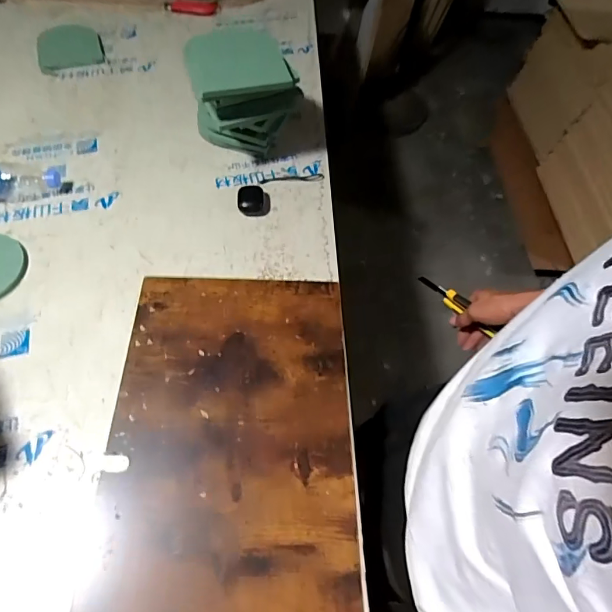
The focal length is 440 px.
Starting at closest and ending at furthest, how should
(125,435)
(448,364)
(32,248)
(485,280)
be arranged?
1. (125,435)
2. (32,248)
3. (448,364)
4. (485,280)

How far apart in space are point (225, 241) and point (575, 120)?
5.767ft

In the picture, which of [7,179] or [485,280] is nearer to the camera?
[7,179]

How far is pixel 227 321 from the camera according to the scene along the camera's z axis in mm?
683

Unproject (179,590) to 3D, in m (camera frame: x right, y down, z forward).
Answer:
(-0.146, 0.320, 0.525)

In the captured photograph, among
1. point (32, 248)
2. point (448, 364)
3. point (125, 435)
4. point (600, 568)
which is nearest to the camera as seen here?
point (600, 568)

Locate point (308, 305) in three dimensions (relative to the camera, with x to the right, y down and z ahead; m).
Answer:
(0.002, -0.004, 0.710)

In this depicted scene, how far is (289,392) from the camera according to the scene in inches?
25.31

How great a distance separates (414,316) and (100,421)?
116.9 cm

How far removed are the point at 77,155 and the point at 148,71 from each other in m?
0.324

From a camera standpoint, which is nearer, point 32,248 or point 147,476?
point 147,476

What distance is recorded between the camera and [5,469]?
55.6cm

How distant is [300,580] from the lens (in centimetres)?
53.8

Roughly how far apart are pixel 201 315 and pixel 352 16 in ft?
6.119

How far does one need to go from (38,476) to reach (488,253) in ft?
6.117

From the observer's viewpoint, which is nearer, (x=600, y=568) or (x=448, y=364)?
(x=600, y=568)

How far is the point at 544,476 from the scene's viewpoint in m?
0.249

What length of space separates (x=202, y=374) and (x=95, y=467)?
6.99 inches

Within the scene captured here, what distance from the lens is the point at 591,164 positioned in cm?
187.4

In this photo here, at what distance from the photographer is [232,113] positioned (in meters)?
0.763

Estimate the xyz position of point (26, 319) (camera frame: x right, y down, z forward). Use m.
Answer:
(-0.435, 0.020, 0.661)

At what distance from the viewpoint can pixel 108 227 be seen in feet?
2.503

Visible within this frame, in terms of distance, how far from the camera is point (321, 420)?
0.633 metres
